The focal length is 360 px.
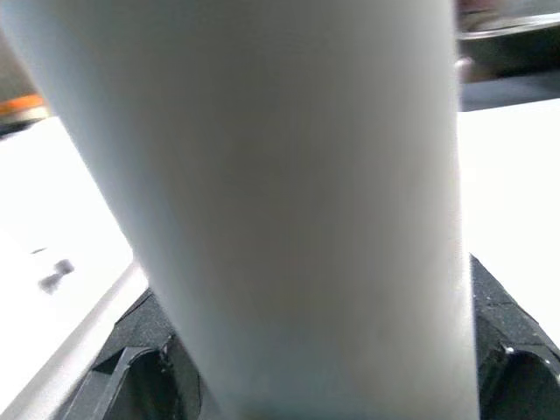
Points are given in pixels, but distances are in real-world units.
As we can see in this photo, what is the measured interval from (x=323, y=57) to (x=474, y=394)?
0.06 meters

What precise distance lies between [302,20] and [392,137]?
0.67 inches

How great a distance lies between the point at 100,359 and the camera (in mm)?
63

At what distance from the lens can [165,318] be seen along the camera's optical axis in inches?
2.59

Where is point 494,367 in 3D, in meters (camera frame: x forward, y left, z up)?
(0.060, -0.036, -0.027)

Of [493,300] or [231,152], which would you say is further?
[493,300]

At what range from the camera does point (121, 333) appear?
0.07m

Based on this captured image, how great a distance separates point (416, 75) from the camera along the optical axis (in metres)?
0.04

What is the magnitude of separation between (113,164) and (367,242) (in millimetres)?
36

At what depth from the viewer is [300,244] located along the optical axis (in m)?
0.05

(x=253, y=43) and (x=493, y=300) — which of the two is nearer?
(x=253, y=43)

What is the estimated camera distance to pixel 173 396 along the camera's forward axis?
0.06m

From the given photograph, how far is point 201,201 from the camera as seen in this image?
1.78 inches

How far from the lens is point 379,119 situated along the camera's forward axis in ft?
0.14

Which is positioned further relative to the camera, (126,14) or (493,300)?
(493,300)

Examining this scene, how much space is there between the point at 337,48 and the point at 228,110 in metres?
0.01

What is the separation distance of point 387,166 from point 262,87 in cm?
1.8

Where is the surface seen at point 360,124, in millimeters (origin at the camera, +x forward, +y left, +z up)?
(42, -9, 9)

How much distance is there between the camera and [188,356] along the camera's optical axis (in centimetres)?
6.2

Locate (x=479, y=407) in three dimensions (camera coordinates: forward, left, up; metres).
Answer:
(0.063, -0.035, -0.036)
